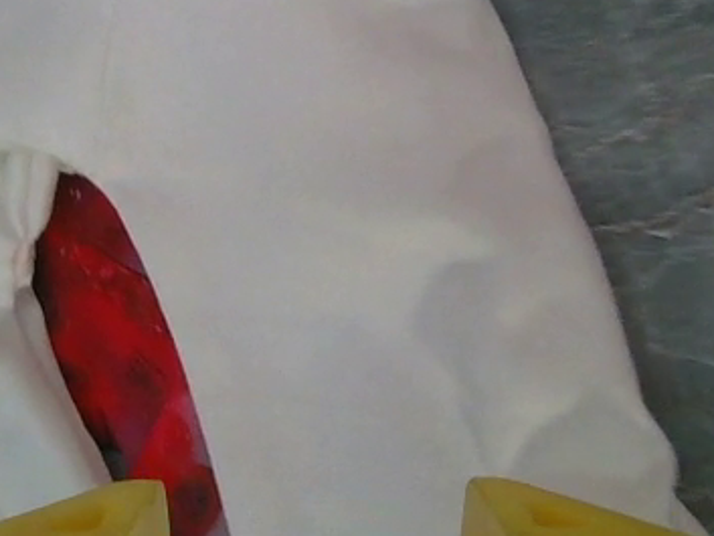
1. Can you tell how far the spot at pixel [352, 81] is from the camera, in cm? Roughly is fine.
16 cm
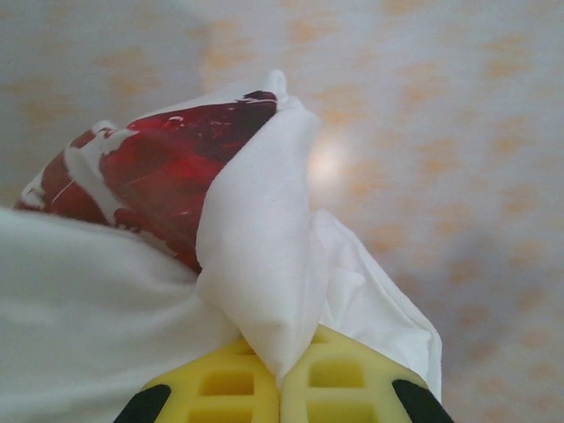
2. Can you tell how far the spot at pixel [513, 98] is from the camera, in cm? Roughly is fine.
42 cm
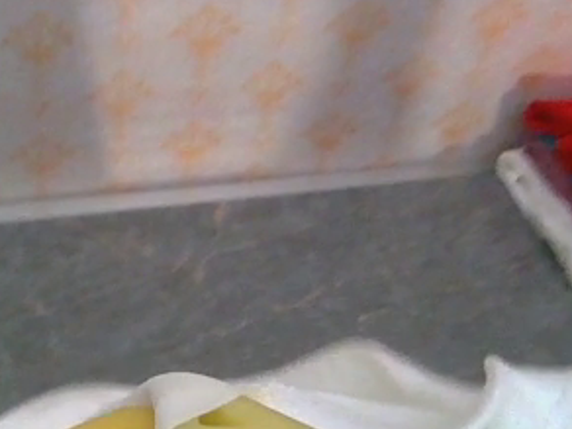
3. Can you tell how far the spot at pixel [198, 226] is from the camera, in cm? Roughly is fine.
71 cm
